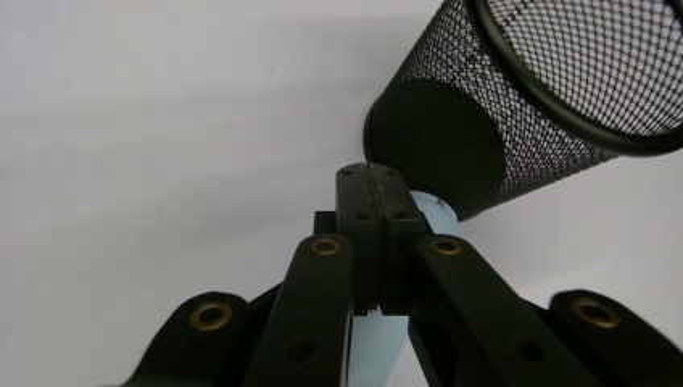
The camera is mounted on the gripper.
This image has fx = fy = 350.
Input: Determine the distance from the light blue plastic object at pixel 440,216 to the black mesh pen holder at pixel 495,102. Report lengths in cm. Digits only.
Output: 6.3
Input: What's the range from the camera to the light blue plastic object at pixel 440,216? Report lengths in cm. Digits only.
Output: 15.1
